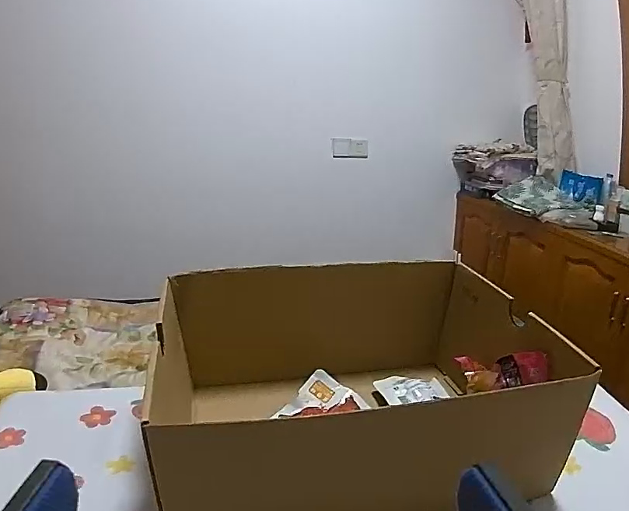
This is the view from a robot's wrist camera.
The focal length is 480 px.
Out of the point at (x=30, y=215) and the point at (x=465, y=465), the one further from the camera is the point at (x=30, y=215).
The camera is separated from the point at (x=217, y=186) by 2.10 metres.
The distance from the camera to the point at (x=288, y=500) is 0.26 metres.
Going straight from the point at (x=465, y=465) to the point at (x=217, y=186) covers 1.94 metres.
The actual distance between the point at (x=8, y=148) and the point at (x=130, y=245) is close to 0.74 metres.
